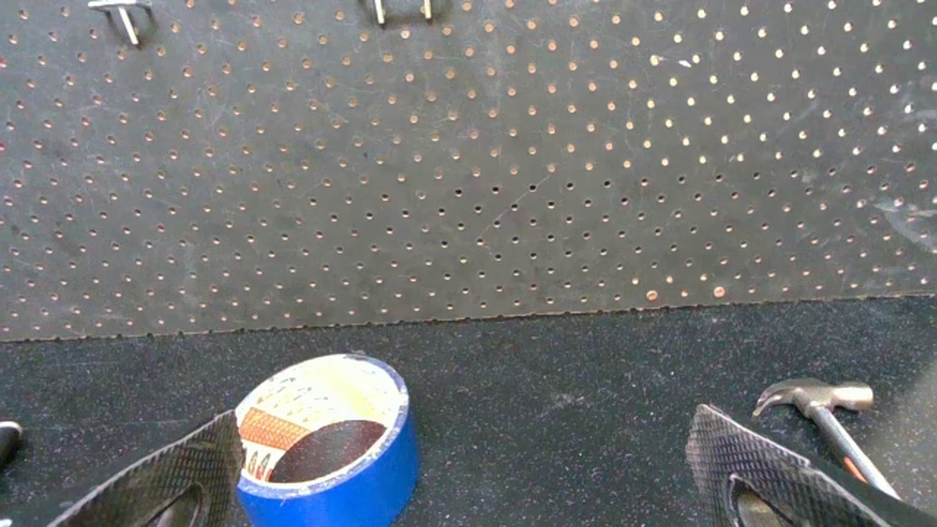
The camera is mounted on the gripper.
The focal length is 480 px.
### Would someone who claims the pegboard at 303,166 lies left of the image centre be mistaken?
no

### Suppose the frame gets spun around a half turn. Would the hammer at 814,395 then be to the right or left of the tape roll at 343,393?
left

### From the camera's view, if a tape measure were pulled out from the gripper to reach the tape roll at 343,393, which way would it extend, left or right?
left

